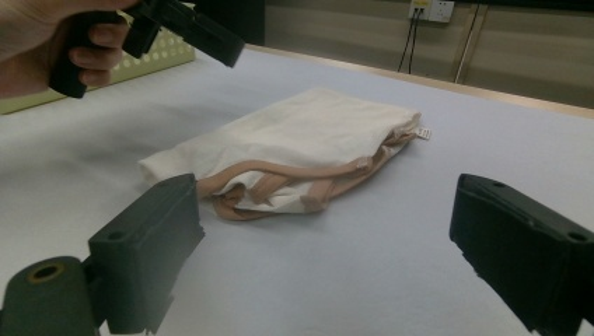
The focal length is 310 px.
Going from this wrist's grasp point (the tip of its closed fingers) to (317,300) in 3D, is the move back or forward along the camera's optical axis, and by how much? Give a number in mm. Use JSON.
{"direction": "forward", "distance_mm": 45}

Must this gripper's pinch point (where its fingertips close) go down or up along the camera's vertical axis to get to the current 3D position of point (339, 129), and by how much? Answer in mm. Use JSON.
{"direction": "up", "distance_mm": 43}

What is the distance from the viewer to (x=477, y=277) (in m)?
0.17

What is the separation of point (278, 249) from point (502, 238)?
127 mm

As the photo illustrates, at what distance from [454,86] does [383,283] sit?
0.41m

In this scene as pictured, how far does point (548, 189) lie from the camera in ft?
0.77

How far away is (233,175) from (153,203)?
123 millimetres

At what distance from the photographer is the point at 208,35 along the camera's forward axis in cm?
21.6

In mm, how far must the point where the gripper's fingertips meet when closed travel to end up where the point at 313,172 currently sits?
110

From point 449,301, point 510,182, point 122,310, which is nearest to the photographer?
point 122,310

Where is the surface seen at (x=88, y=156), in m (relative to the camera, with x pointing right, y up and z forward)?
(-0.181, 0.010, 0.263)

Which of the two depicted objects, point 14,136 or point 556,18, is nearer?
point 14,136

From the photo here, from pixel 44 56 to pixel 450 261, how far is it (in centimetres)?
31.6

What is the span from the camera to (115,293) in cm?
6.2

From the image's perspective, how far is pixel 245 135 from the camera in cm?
29.7

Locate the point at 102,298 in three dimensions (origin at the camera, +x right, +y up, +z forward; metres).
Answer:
(-0.040, -0.027, 0.062)

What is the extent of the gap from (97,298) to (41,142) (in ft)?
0.99

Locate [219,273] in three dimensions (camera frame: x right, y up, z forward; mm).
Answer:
(-43, -59, 169)

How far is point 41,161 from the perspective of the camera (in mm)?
256

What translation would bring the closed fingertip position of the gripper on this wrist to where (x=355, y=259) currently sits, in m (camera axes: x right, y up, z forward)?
(0.025, -0.047, 0.066)

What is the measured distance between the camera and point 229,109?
0.34m

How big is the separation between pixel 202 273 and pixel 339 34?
1.53 metres

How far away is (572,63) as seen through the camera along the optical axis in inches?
44.47

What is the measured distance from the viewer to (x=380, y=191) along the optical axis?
22.9 cm

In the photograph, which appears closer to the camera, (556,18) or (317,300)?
(317,300)

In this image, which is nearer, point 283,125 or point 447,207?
point 447,207

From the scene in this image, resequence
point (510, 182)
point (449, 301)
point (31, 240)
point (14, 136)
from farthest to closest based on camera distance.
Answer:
point (14, 136) → point (510, 182) → point (31, 240) → point (449, 301)
